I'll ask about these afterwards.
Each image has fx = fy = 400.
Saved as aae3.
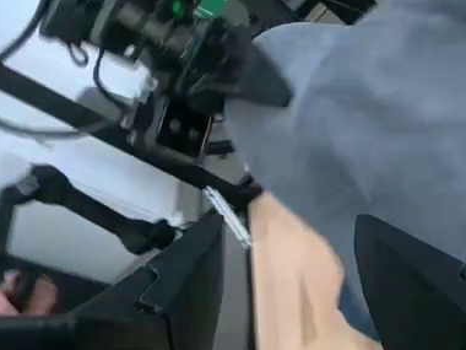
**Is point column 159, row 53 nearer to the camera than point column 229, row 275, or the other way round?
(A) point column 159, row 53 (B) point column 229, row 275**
(A)

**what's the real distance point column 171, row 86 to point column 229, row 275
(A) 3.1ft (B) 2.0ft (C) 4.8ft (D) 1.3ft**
(B)

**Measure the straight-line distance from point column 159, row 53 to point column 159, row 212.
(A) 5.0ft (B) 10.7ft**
(B)

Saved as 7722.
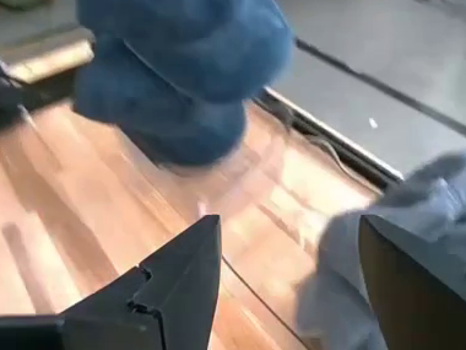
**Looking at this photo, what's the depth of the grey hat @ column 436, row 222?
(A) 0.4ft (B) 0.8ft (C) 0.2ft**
(B)

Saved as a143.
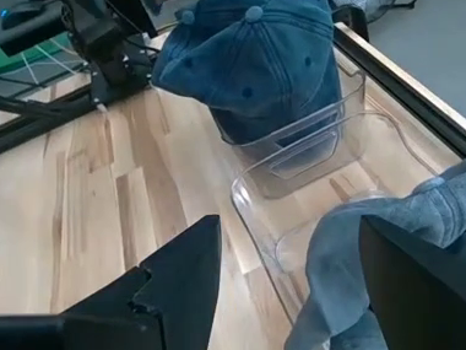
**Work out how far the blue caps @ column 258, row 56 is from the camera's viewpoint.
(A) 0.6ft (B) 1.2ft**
(B)

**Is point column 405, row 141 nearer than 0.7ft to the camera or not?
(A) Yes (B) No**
(B)

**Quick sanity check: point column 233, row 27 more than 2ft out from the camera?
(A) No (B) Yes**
(A)

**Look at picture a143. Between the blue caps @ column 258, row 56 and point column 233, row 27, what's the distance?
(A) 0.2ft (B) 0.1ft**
(B)

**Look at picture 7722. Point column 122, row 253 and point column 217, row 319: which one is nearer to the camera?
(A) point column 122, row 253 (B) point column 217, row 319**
(B)

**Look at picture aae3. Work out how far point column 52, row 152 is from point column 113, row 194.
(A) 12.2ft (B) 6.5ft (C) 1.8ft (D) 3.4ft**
(C)

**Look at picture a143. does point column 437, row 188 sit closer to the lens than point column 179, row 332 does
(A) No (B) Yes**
(A)

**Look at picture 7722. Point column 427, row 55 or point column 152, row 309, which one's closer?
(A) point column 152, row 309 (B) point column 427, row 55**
(A)

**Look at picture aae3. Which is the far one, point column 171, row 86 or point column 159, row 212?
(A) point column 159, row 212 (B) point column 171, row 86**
(A)

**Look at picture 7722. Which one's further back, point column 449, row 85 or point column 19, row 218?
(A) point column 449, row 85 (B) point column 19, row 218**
(A)

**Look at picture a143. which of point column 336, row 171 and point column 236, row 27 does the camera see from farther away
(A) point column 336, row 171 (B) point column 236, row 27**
(A)

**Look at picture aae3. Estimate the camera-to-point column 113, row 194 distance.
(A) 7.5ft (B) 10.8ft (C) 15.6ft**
(B)

